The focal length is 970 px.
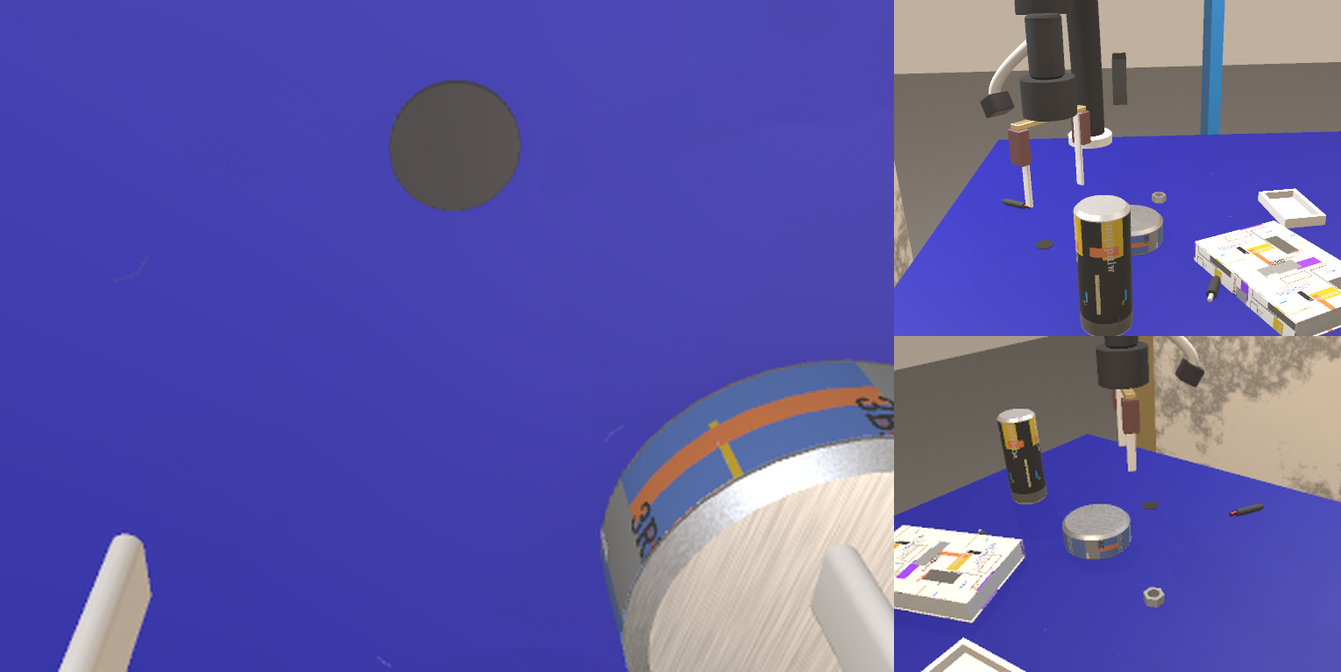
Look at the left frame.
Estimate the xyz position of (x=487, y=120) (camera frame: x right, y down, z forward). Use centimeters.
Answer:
(0.7, -3.7, 17.0)

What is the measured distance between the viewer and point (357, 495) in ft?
0.69

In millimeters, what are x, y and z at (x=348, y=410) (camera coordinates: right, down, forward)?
(-21, 16, 200)

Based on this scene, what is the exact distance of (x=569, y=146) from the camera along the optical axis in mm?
175

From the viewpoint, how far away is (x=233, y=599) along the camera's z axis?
22.3 cm

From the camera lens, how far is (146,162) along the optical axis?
174 mm

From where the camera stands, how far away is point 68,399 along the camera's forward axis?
19.6 centimetres

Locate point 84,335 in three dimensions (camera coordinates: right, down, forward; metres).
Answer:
(-0.073, 0.000, 0.189)

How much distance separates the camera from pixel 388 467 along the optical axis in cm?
20.6

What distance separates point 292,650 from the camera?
231mm

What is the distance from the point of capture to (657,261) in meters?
0.19

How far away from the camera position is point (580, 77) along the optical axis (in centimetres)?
16.9
